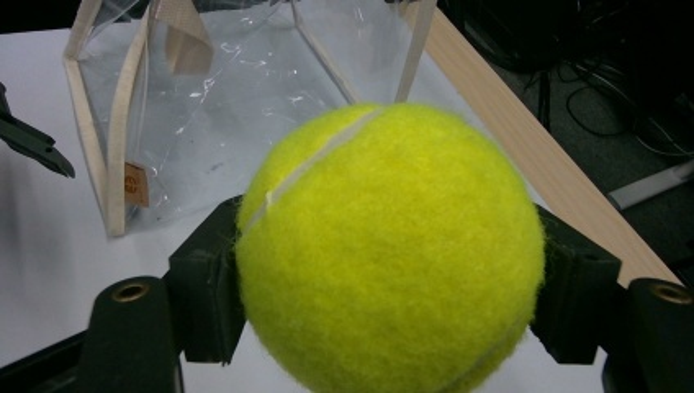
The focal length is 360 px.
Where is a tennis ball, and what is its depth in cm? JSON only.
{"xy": [388, 249], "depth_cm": 5.9}
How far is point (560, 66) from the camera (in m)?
1.557
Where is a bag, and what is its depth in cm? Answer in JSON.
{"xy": [167, 118], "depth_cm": 32.8}
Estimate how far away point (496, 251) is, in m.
0.062
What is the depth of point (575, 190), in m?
0.388
